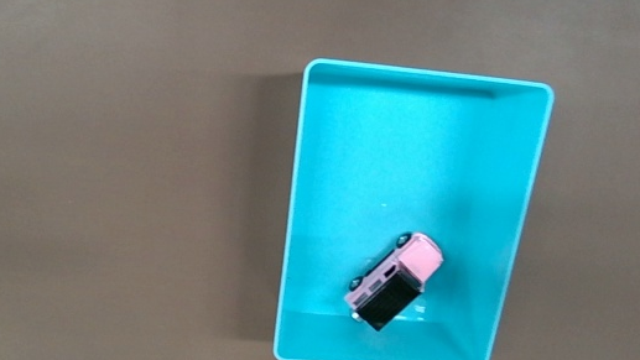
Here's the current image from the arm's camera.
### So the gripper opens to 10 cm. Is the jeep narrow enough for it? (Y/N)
Y.

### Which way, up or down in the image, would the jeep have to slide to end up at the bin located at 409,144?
Up.

